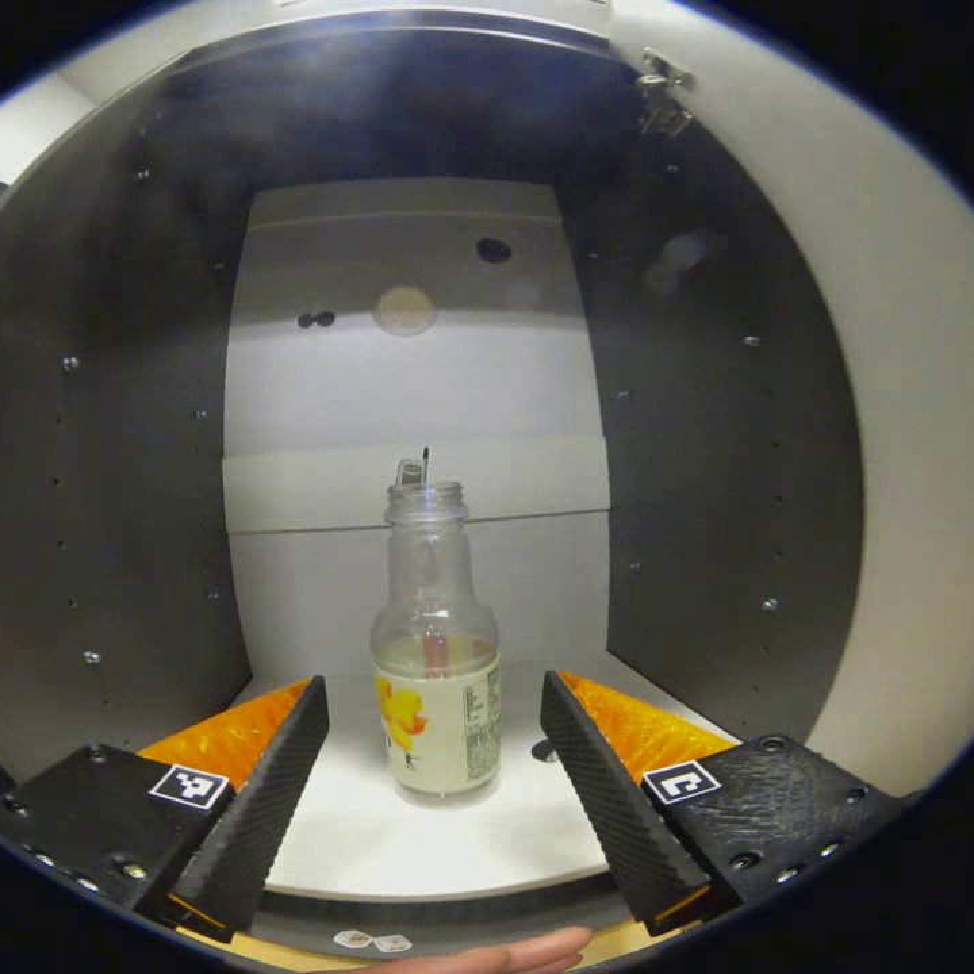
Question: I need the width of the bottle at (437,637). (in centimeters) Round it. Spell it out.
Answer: six centimetres

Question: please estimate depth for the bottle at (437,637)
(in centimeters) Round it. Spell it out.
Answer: nineteen centimetres

